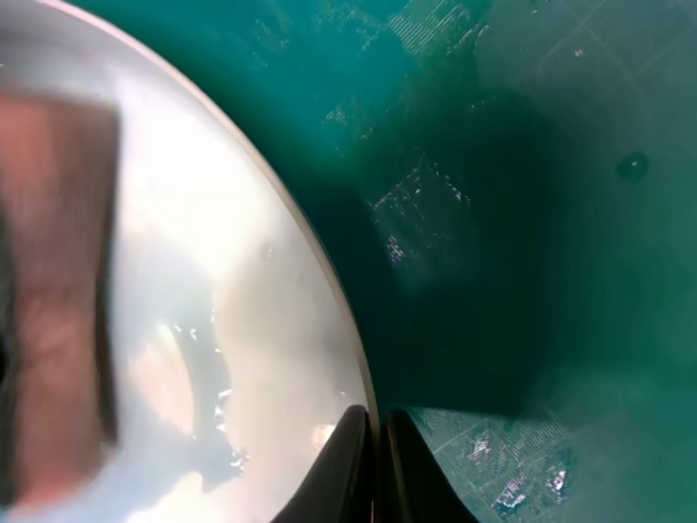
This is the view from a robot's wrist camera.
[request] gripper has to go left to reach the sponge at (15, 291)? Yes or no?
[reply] yes
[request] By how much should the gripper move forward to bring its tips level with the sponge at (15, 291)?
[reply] 17 millimeters
